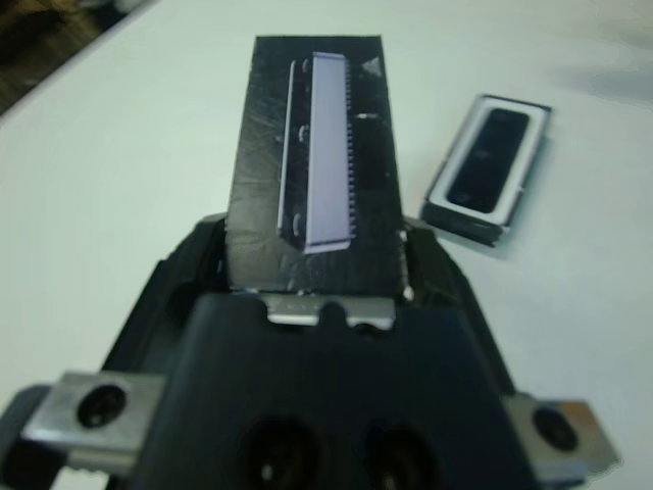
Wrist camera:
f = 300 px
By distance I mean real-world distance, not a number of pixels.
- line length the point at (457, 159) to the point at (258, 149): 150 millimetres
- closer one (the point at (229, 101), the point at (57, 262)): The point at (57, 262)
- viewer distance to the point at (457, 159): 198 millimetres
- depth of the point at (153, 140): 304 millimetres
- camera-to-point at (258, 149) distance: 107 millimetres
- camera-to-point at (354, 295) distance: 85 millimetres
